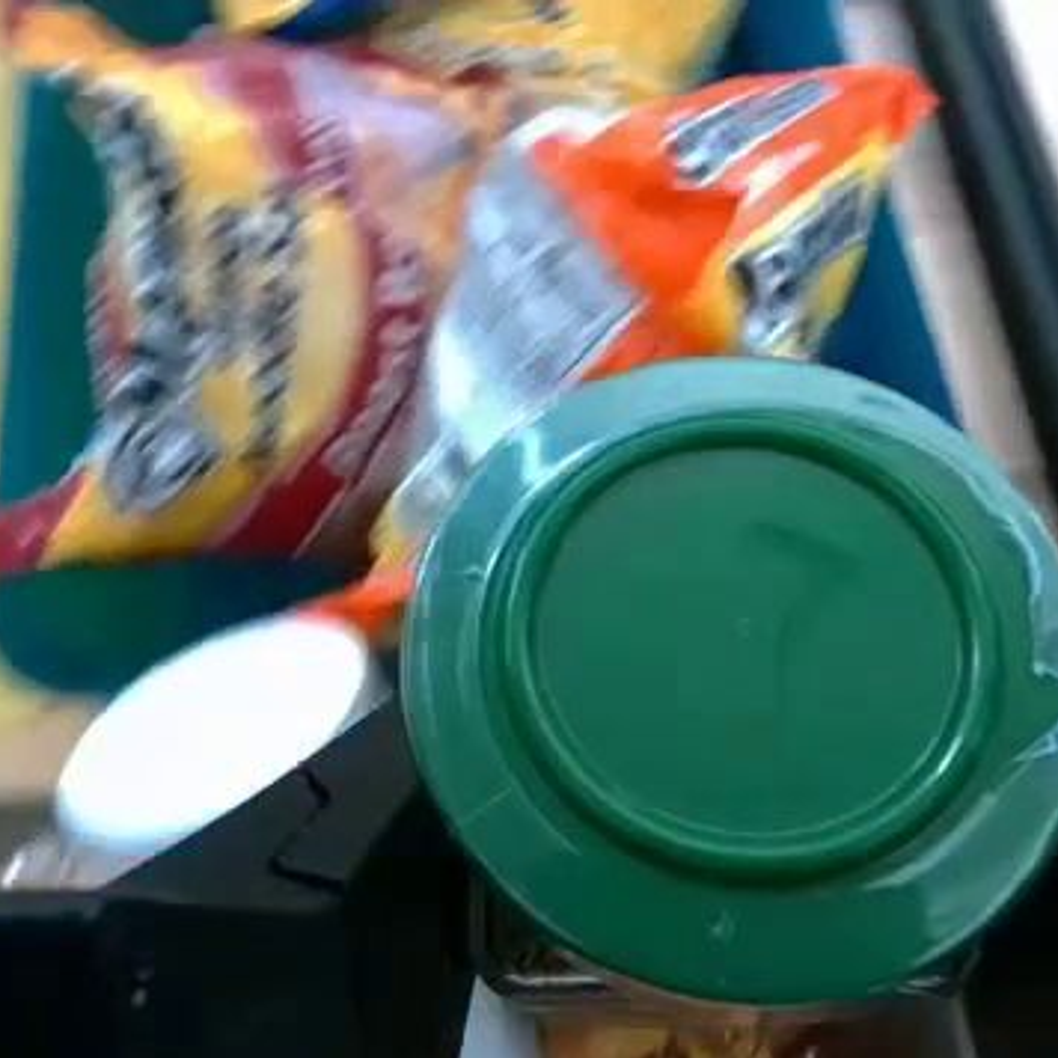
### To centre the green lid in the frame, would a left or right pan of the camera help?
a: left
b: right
b

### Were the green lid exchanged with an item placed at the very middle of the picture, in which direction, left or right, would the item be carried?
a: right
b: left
a

